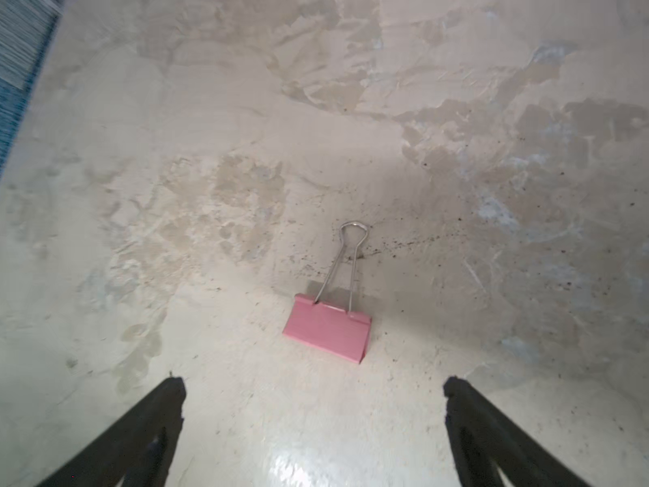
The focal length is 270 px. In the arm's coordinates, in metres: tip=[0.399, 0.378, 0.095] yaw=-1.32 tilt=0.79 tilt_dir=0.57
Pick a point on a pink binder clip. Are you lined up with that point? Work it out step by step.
Pink binder clip: pixel (329, 332)
Spot straight below the gripper: (355, 364)
Offset right in the image ~ -0.016 m
Offset up in the image ~ 0.019 m
Image right, in the arm's axes = (cos(yaw), sin(yaw)) = (cos(-1.32), sin(-1.32)) = (0.248, -0.969)
Image up, in the arm's axes = (-sin(yaw), cos(yaw)) = (0.969, 0.248)
Move = offset right * image right + offset up * image up = -0.016 * (0.248, -0.969) + 0.019 * (0.969, 0.248) = (0.014, 0.020) m
Goal = tip + move = (0.399, 0.378) + (0.014, 0.020) = (0.413, 0.398) m
Distance to move = sqrt(0.014**2 + 0.020**2) = 0.024 m
Lined up (within 0.02 m)? 0.024 >= 0.02, so no
